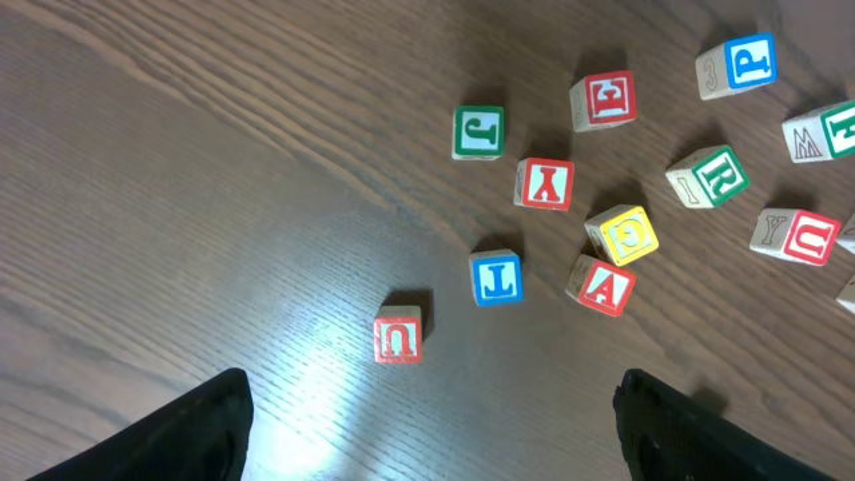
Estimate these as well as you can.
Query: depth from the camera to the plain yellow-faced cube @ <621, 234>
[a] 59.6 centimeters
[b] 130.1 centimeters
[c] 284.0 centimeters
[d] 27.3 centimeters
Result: d
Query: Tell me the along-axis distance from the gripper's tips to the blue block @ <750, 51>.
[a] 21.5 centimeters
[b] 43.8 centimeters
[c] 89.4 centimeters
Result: a
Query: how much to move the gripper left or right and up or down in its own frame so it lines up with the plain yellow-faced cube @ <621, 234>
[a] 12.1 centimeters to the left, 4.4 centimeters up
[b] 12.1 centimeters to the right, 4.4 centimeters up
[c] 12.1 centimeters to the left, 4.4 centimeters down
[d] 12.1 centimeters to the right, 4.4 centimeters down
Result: d
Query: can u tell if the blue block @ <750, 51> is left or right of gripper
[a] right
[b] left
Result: a
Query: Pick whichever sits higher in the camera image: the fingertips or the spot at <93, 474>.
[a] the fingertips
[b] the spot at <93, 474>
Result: a
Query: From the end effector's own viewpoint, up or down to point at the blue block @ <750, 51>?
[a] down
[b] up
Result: b
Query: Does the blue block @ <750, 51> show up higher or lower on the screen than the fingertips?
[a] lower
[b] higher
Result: b
